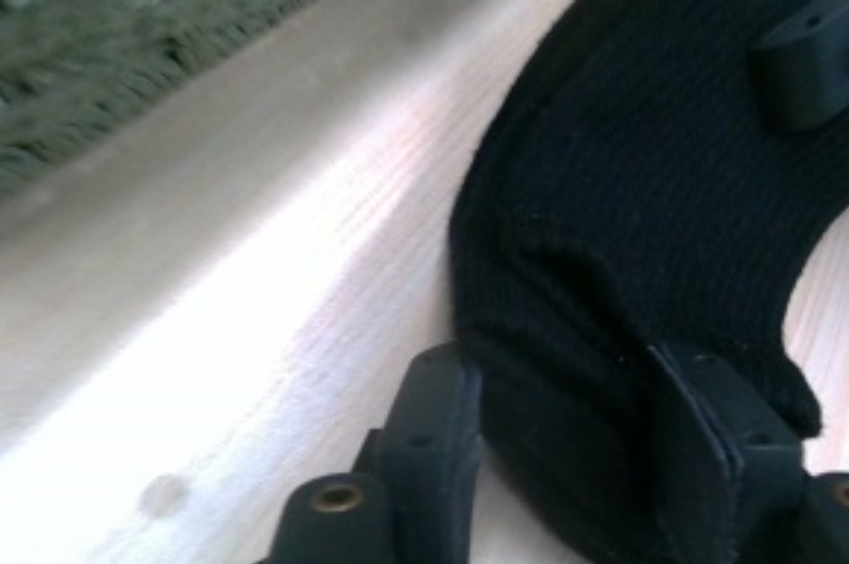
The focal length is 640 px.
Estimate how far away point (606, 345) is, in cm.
10.5
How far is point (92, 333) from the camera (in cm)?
9.7
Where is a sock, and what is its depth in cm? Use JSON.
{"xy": [641, 215], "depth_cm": 13.6}
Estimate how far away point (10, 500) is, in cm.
8.5
